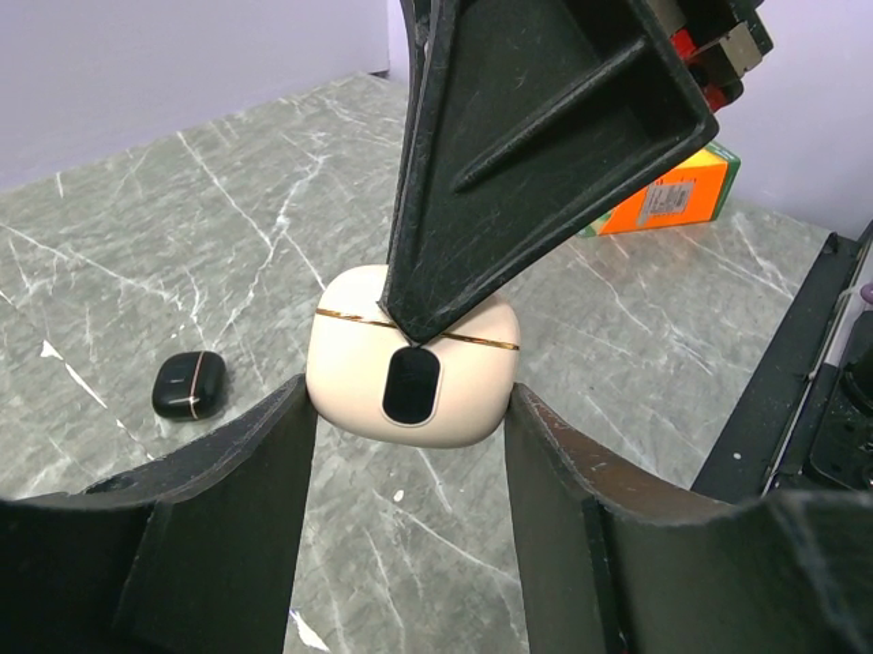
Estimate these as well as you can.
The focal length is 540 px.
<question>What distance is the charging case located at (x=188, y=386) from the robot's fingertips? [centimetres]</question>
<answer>Roughly 25.6 centimeters.</answer>
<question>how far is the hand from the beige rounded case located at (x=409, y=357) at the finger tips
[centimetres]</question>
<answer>Roughly 2.7 centimeters.</answer>
